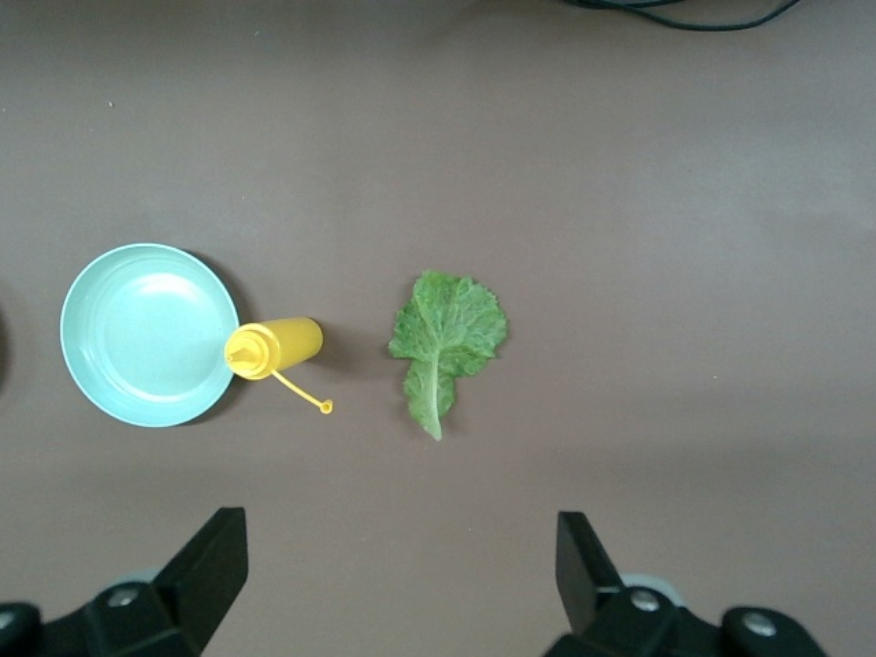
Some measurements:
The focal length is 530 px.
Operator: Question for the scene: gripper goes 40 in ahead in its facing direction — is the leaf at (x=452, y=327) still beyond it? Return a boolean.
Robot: false
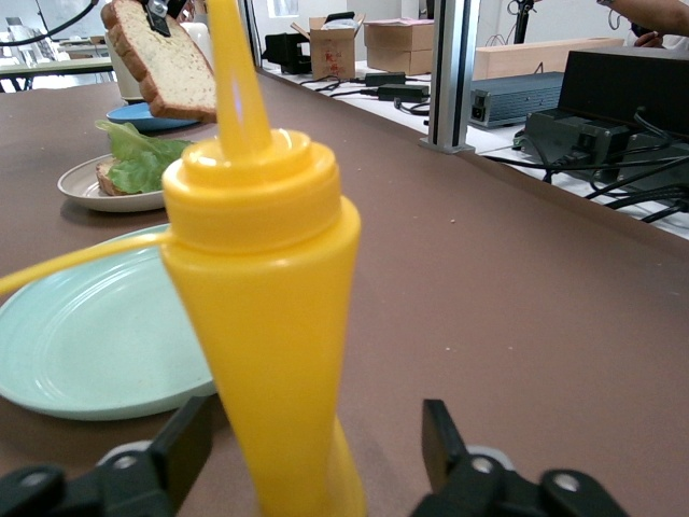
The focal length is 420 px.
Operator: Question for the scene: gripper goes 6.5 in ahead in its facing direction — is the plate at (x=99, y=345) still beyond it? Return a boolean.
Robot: false
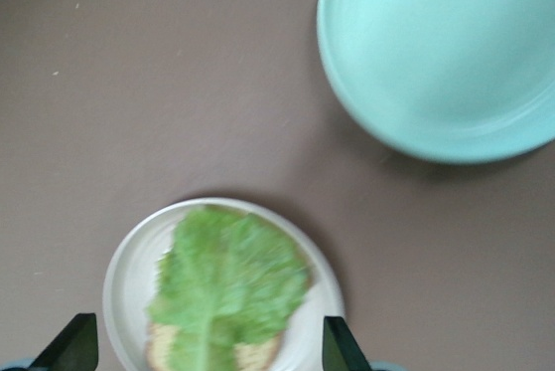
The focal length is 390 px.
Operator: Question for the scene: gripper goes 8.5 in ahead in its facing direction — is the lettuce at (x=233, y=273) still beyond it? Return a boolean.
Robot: false
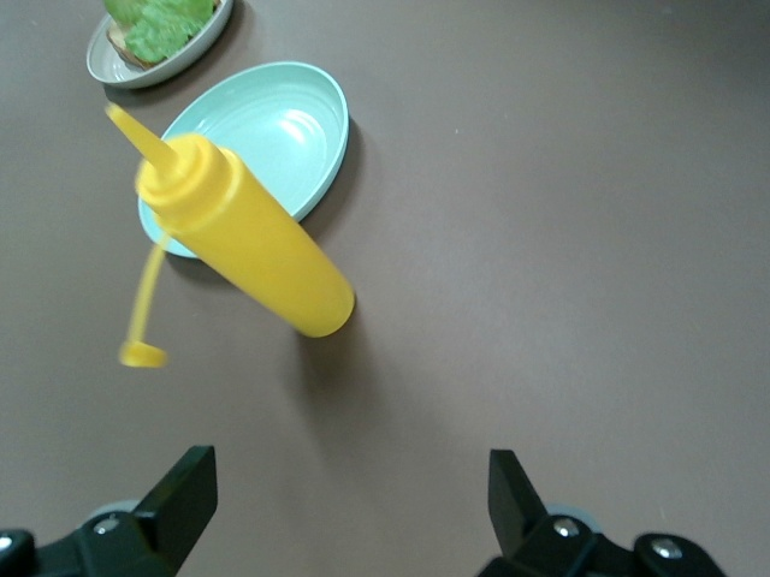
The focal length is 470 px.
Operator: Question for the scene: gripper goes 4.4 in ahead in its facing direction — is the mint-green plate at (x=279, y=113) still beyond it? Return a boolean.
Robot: true
